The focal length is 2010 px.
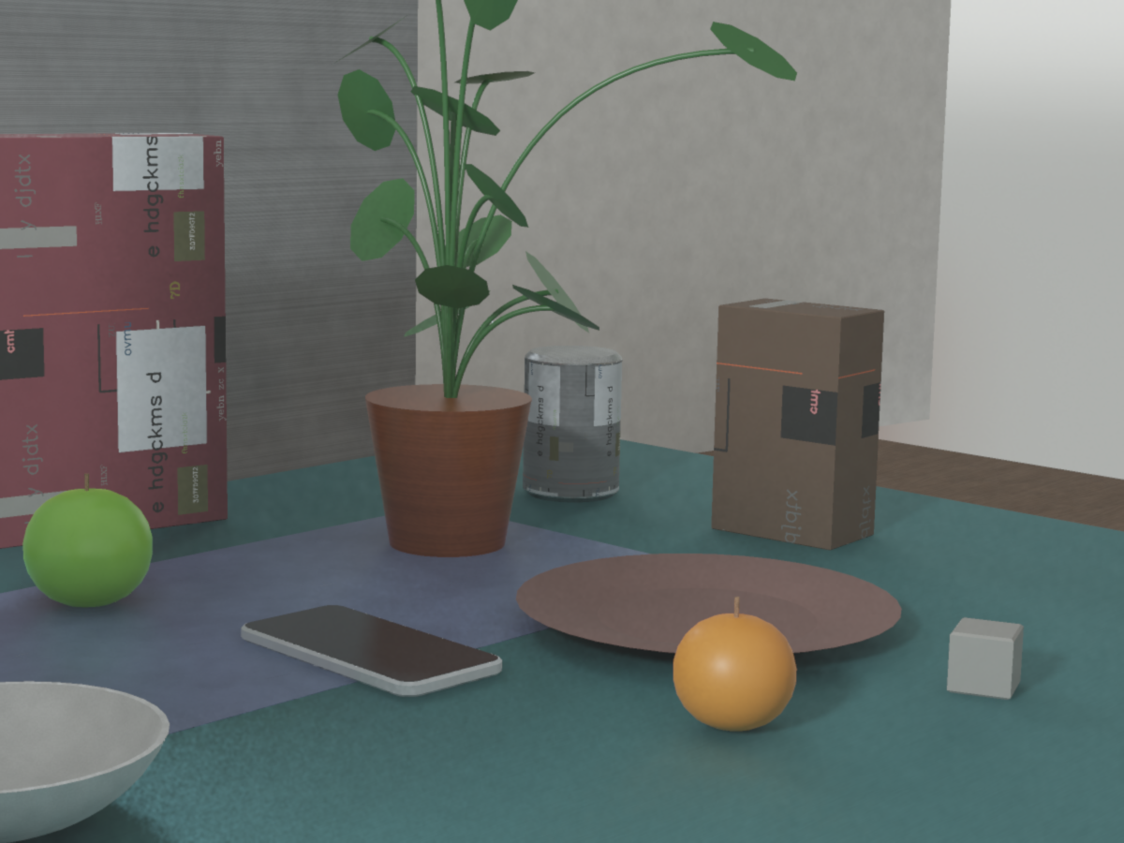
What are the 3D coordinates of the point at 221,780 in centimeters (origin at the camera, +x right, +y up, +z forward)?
(-15.5, -16.4, 91.5)

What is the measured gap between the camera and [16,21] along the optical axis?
1582mm

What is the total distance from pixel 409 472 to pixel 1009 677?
440 millimetres

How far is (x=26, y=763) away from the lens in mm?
912

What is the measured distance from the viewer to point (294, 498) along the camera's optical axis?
1.504 metres

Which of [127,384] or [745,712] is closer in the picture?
[745,712]

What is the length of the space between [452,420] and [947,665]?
367 mm

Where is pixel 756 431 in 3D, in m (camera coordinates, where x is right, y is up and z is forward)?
(0.135, -0.007, 1.398)

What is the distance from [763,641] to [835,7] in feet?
17.624

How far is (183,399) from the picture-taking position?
4.582 feet

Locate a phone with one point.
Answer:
[372, 650]

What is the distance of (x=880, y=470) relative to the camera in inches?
229.01

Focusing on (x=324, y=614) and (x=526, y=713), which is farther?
(x=324, y=614)

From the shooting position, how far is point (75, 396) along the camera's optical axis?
53.11 inches

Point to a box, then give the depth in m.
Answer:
[797, 421], 1.377 m

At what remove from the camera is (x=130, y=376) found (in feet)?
4.496

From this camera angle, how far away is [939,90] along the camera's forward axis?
6.479 meters

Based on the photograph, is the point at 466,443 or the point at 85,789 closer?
the point at 85,789

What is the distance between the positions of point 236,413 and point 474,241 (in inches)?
19.13
